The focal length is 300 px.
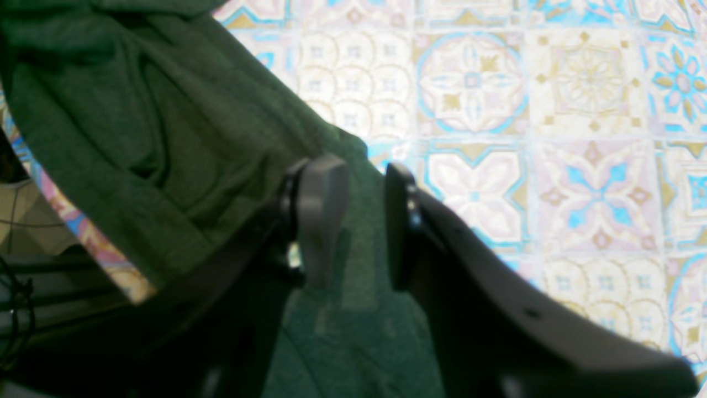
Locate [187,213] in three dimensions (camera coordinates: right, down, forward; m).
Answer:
(-0.114, 0.009, 0.208)

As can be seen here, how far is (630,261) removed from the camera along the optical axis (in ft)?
0.694

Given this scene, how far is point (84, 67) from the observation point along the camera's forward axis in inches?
8.68

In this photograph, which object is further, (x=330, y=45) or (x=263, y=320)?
(x=330, y=45)

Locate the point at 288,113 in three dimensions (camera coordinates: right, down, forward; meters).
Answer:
(-0.047, -0.062, 0.218)

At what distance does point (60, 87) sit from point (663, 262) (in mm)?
452

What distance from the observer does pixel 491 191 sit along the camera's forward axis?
0.217m

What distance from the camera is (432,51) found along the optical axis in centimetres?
23.1

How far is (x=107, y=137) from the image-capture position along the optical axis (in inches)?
8.40

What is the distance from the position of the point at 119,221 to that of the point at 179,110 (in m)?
0.087

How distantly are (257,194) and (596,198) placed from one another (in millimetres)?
241

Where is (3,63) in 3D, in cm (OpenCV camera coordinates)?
(-25.5, -9.9, 21.5)

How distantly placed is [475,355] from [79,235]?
259 millimetres

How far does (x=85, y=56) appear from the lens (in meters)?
0.220

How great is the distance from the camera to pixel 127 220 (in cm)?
20.3

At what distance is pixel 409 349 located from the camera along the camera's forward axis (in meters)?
0.180

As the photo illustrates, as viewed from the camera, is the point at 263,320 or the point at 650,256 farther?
the point at 650,256

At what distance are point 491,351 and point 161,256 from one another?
0.212m

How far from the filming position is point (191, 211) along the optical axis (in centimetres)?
20.8

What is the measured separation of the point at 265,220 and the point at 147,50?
0.218 metres
